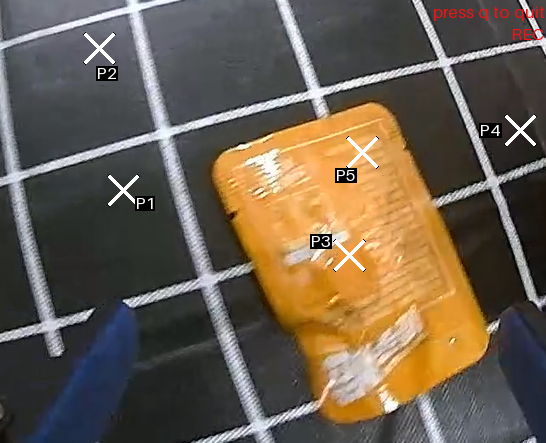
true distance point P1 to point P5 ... 0.070 meters
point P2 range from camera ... 0.150 meters
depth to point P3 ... 0.144 meters
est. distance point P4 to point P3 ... 0.079 meters
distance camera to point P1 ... 0.144 meters
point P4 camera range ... 0.165 meters
